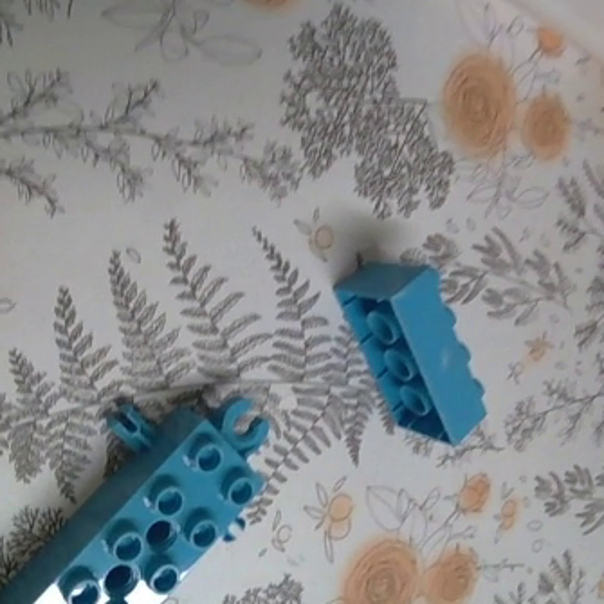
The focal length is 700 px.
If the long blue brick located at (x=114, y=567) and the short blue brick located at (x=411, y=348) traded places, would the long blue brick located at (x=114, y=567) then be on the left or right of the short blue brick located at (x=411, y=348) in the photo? right
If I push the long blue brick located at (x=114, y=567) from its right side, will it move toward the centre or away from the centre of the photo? away from the centre
